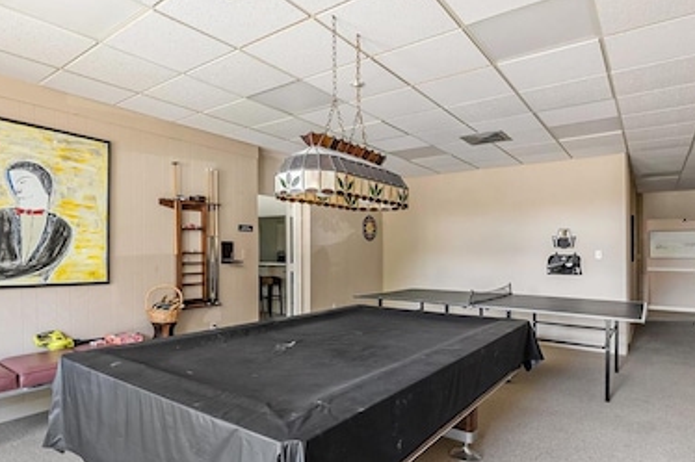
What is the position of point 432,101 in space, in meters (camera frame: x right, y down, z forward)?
(0.73, -1.16, 4.16)

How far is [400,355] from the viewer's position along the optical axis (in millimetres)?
2471

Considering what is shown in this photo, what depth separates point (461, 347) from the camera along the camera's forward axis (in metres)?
2.55

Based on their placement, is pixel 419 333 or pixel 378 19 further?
pixel 419 333

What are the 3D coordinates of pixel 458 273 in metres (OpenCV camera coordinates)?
(1.78, 0.75, 7.49)

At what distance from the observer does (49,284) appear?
344cm

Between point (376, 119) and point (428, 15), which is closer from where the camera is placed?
point (428, 15)

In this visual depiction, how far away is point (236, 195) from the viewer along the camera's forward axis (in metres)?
5.28

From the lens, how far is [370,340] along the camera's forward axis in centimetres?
290

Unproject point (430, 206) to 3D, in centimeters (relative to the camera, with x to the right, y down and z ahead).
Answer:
(137, -39, 786)

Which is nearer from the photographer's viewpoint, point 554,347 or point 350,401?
point 350,401

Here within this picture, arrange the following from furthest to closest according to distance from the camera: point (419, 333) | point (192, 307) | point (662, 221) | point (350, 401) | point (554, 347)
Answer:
point (662, 221) → point (554, 347) → point (192, 307) → point (419, 333) → point (350, 401)

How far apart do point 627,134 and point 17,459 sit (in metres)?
6.56

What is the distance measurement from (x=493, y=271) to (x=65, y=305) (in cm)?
597

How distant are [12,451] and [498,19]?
420 cm

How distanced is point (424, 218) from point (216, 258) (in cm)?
416

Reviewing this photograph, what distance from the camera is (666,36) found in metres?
3.04

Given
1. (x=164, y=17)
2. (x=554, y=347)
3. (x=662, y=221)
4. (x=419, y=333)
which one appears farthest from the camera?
(x=662, y=221)

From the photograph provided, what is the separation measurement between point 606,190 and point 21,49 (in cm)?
679

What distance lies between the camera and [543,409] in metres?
3.88

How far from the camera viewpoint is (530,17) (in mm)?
2782

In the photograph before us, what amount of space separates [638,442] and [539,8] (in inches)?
118

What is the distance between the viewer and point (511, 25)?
9.40 ft
